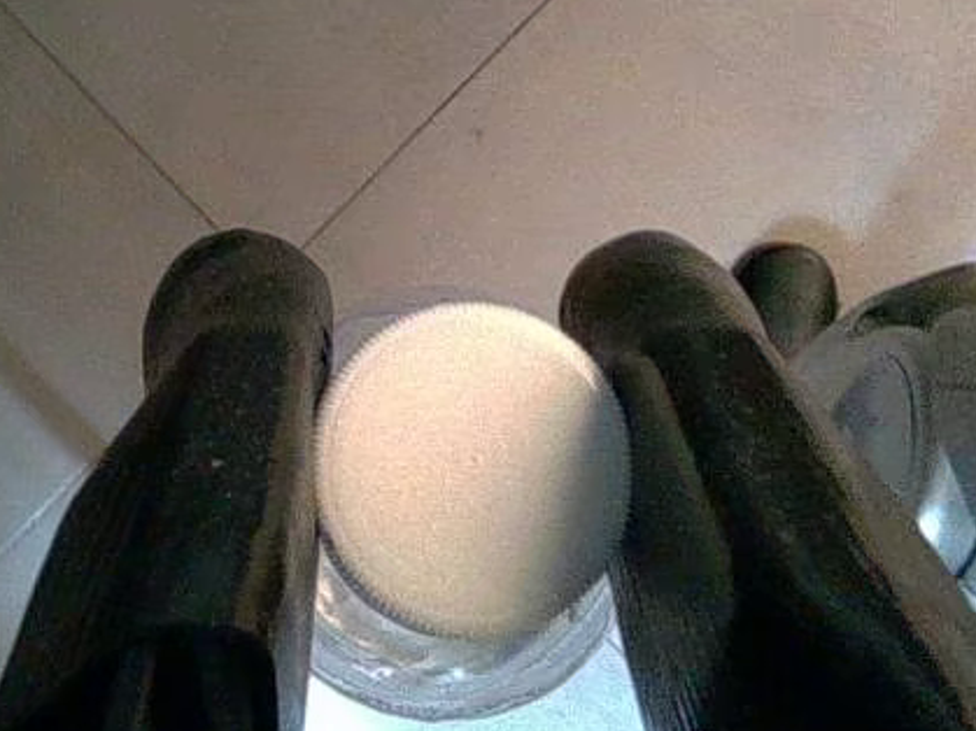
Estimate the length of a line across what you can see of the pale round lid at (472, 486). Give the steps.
Real size ≈ 2.7 cm
Edges: (472, 303), (472, 636)
Apparent size = 636 - 303 = 333 px
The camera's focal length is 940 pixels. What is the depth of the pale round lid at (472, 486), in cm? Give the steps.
Distance from the camera = focal length × real size / apparent size = 940 × 2.7 / 333 = 7.6 cm
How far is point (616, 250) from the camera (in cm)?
10.5
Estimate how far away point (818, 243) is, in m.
0.612
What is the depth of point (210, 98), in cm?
68.4
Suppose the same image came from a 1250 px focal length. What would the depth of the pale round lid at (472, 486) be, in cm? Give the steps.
Distance from the camera = focal length × real size / apparent size = 1250 × 2.7 / 333 = 10.1 cm
